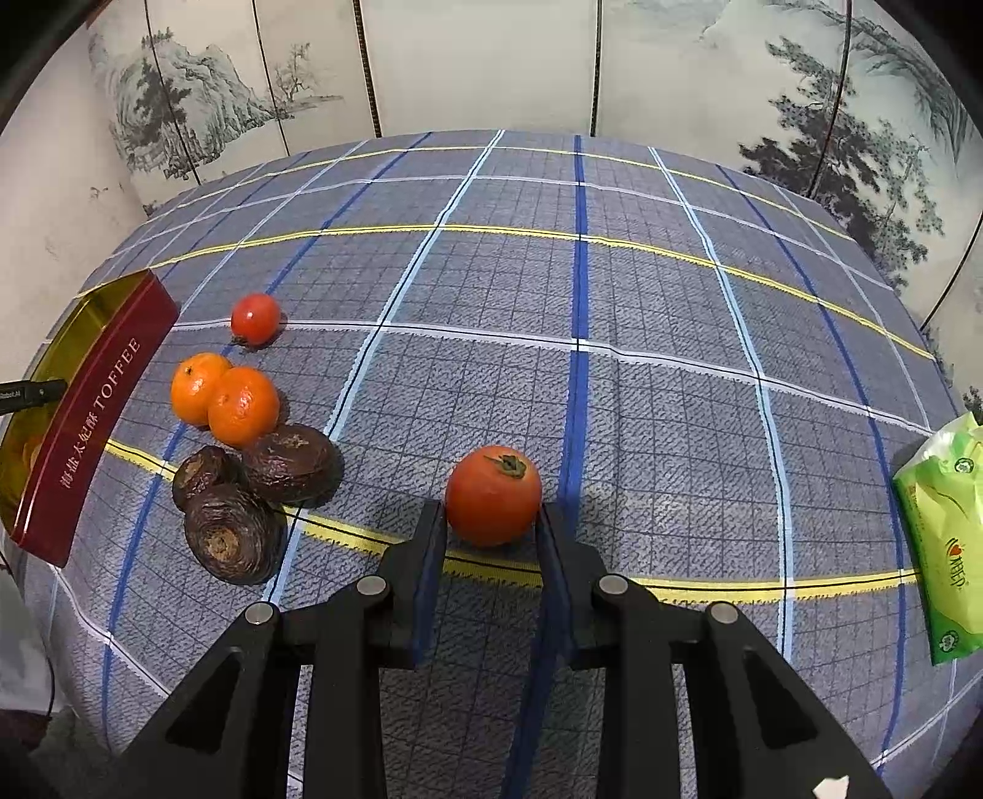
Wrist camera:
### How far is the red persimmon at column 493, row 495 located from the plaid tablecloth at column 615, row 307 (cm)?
14.0 cm

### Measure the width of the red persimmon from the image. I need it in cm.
3.0 cm

